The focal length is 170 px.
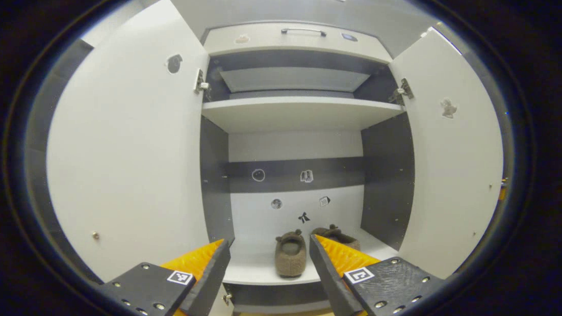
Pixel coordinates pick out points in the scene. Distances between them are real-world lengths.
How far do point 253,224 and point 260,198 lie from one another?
0.384ft

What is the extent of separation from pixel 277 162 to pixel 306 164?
10.4 centimetres

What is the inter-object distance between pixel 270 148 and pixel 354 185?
36.9cm

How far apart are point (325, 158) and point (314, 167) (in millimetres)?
56

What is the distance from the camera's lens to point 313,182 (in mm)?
579

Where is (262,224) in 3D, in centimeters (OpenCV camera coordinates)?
(-6.1, 27.5, 54.5)

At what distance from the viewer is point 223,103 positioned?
0.312m

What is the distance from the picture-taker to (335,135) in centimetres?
60.3

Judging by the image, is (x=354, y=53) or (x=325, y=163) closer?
(x=354, y=53)

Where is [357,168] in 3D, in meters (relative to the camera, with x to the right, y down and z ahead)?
(0.308, 0.047, 0.600)

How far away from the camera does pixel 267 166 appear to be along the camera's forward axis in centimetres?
56.7

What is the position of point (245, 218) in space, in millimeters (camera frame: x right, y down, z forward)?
(-124, 251, 540)

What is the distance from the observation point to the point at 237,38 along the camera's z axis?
310mm

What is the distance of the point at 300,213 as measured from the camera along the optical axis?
1.846 ft

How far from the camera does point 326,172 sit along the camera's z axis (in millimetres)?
587

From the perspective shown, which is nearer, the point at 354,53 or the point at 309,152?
the point at 354,53

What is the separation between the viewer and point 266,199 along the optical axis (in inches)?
21.86

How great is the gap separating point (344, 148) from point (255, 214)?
438 mm

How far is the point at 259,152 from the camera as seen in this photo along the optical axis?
0.569 meters

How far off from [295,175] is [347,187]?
0.715 ft

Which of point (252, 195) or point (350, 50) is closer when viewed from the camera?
point (350, 50)
